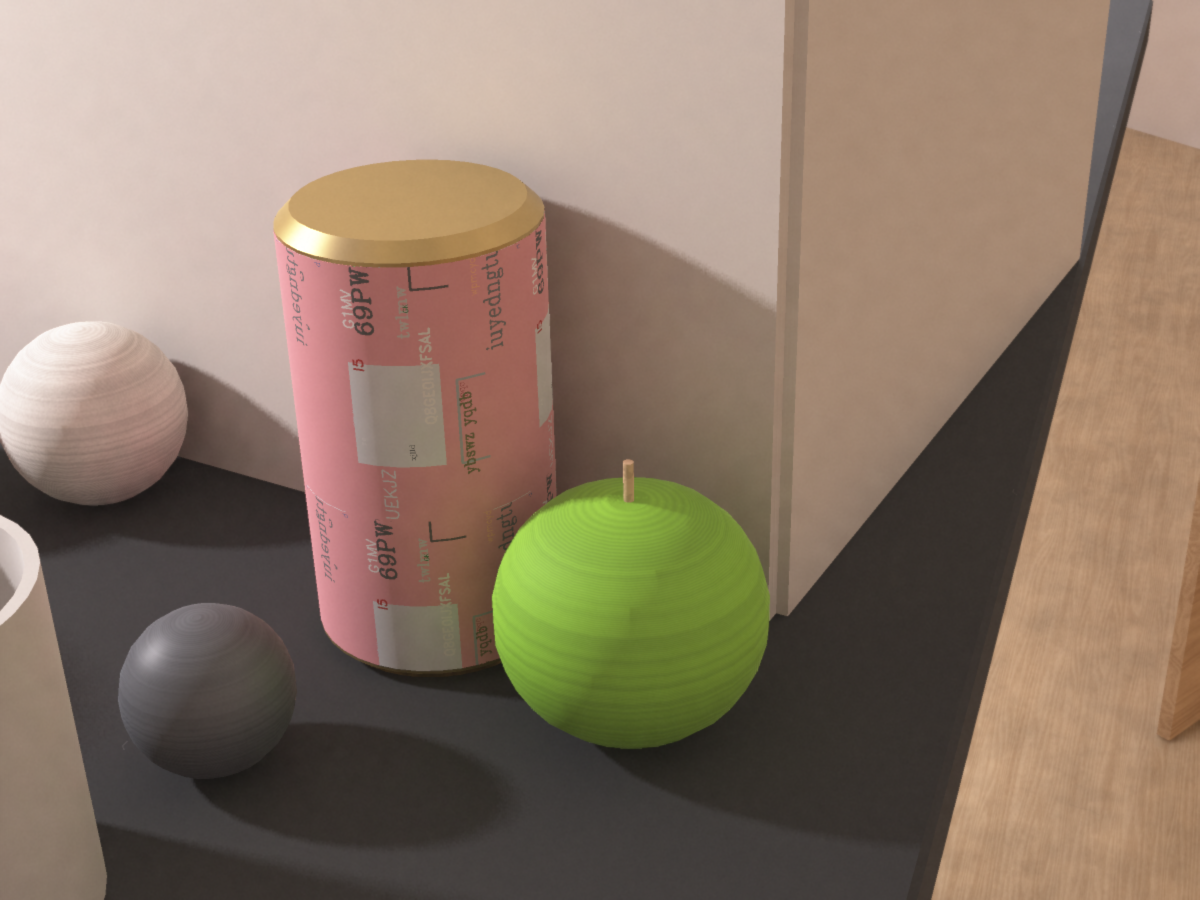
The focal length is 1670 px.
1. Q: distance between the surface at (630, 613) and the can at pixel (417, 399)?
Approximately 0.073 metres
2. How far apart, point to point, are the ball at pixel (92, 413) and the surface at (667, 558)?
Approximately 0.201 metres
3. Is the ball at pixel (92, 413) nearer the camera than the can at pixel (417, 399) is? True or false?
False
